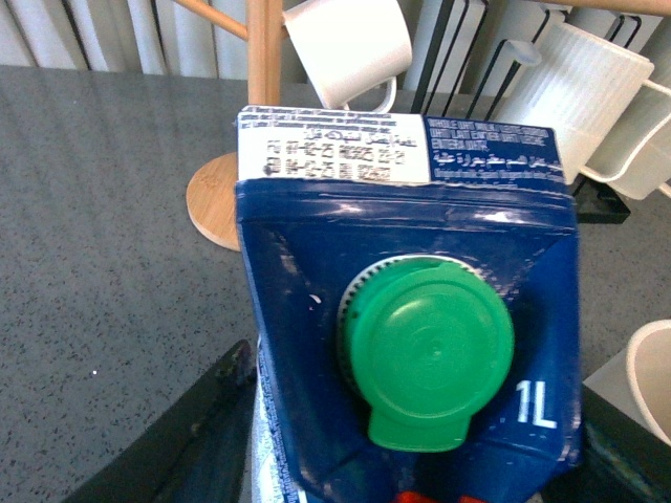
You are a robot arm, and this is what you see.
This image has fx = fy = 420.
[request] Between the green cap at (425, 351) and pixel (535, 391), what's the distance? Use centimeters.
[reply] 2.2 centimetres
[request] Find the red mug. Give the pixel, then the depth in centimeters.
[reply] I can't spot any red mug.
